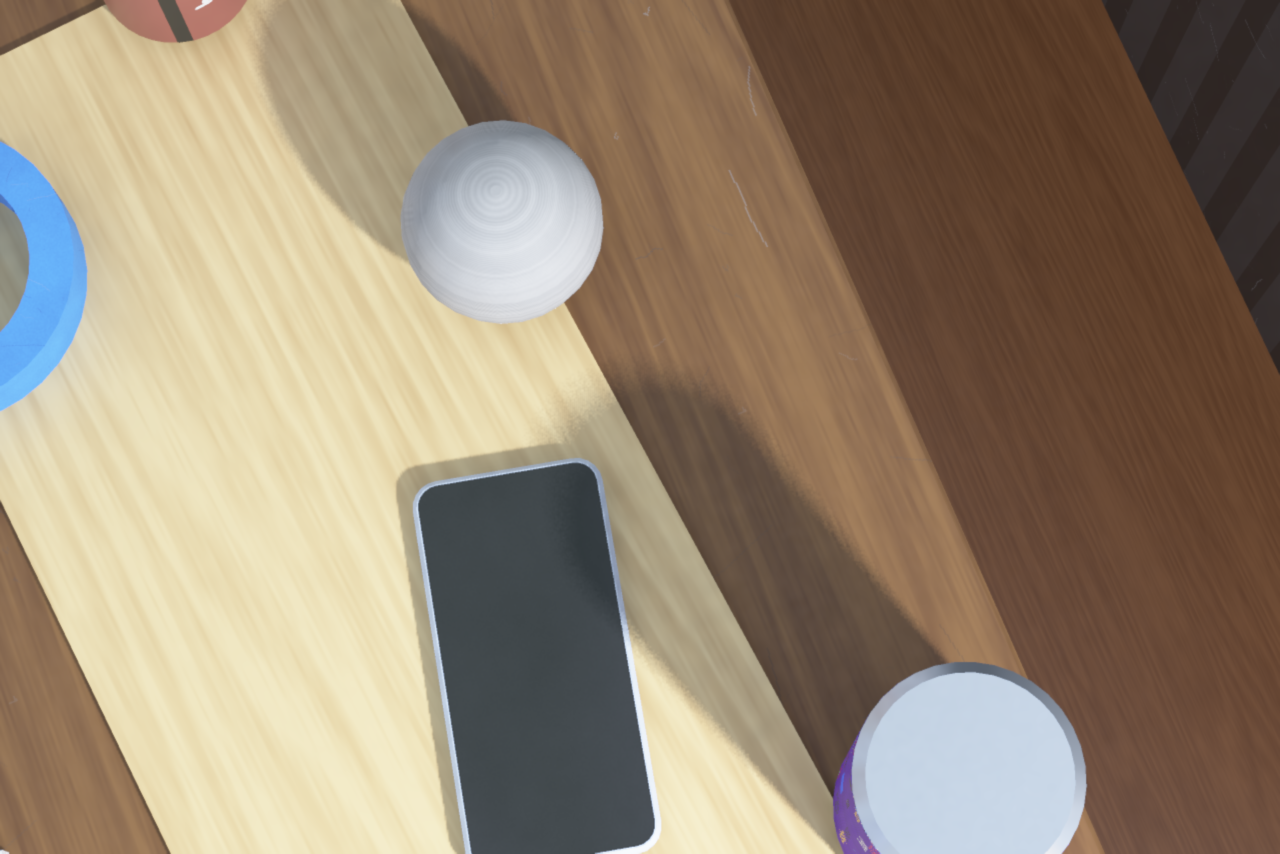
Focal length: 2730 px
I need the actual distance from the spot at (467, 305) to the can at (961, 768), not the on-screen one.
24.5 centimetres
What's the camera's distance to the ball at (502, 222)?
94.1 centimetres
What depth does the camera see the phone at (536, 663) at?
96.9 centimetres
Is the spot at (378, 265) at a shallower depth than the can at (961, 768)?
nope
